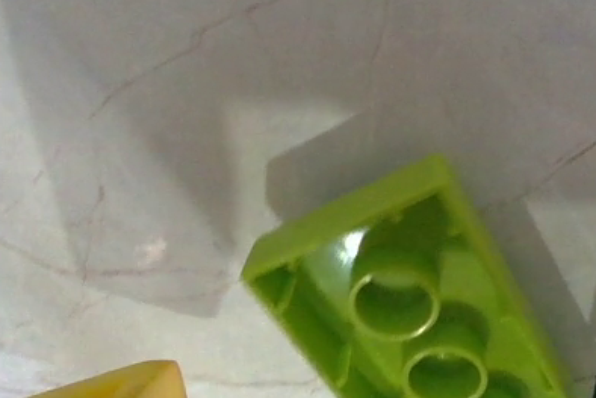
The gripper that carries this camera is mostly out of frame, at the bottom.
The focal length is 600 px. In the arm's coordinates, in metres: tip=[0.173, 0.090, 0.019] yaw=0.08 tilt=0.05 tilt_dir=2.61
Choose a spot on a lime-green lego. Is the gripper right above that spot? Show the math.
Lime-green lego: pixel (434, 347)
Going straight down, the gripper lands at: (391, 385)
Gap right in the picture ≈ 0.007 m
Gap up in the picture ≈ 0.009 m
Picture right, in the arm's axes = (cos(yaw), sin(yaw)) = (cos(0.08), sin(0.08)) = (0.997, 0.080)
Picture up, in the arm's axes = (-sin(yaw), cos(yaw)) = (-0.080, 0.997)
Move = gap right · picture right + gap up · picture up = 0.007 · (0.997, 0.080) + 0.009 · (-0.080, 0.997) = (0.006, 0.010) m
Goal = tip + move = (0.173, 0.090) + (0.006, 0.010) = (0.179, 0.100) m
Length of the move = √(0.006² + 0.010²) = 0.012 m
Lined up (within 0.02 m)? 0.012 < 0.02, so yes
